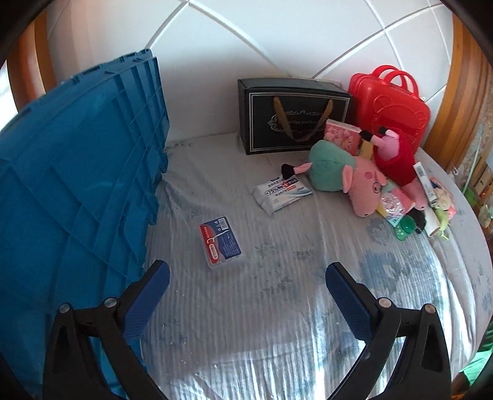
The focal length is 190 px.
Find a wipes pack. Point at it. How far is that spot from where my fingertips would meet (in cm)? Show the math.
Where the fingertips would meet: pixel (245, 257), depth ≈ 13.1 cm
Wipes pack: pixel (281, 192), depth ≈ 36.8 cm
Forward = object depth - fingertip depth = 36.8 - 13.1 = 23.7 cm
Right of the fingertips ≈ 7.1 cm
Down from the fingertips ≈ -6.7 cm
Distance = √(forward² + right² + down²) = √(23.7² + 7.1² + (-6.7)²) = 25.6 cm
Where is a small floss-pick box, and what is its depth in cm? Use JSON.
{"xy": [220, 243], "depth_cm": 28.7}
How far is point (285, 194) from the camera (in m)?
0.366
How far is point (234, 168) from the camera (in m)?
0.441
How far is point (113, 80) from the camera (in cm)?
13.5
